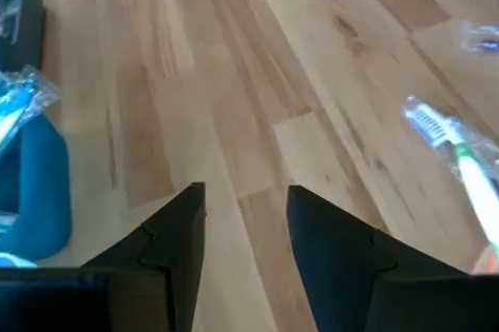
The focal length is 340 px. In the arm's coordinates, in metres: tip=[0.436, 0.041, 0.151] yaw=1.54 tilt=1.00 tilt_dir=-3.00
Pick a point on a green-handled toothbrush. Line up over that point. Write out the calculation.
Green-handled toothbrush: at (483, 191)
Going straight down, the gripper lands at: (288, 297)
Offset right in the picture ≈ 0.123 m
Offset up in the picture ≈ 0.048 m
Picture right, in the arm's axes = (cos(yaw), sin(yaw)) = (cos(1.54), sin(1.54)) = (0.031, 1.000)
Picture up, in the arm's axes = (-sin(yaw), cos(yaw)) = (-1.000, 0.031)
Move = offset right × picture right + offset up × picture up = 0.123 × (0.031, 1.000) + 0.048 × (-1.000, 0.031) = (-0.044, 0.124) m
Goal = tip + move = (0.436, 0.041) + (-0.044, 0.124) = (0.392, 0.165) m
Distance to move = √((-0.044)² + 0.124²) = 0.132 m
Lined up to begin with (within 0.02 m)? 0.132 ≥ 0.02, so no
